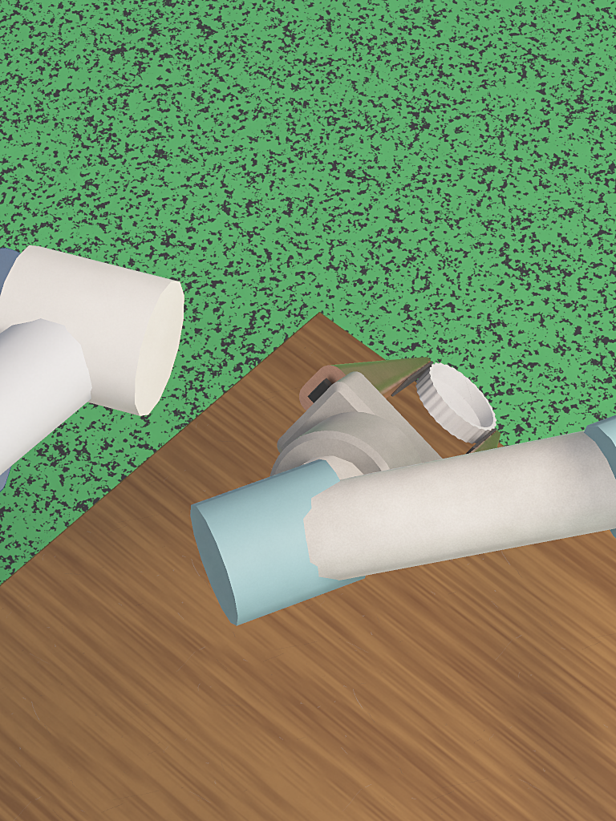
Q1. Which is farther away in this picture, the cap at (455, 403) or pixel (306, 64)?
A1. pixel (306, 64)

Q2. Compare the depth of pixel (406, 414) and pixel (511, 461). Which is farther?
A2. pixel (406, 414)

Q3. Can you measure pixel (406, 414) to the cap at (455, 403) in meters? Just the number.
A3. 0.37

Q4. How far from the camera would you say pixel (54, 422) is in meters? Just the number.
A4. 1.21

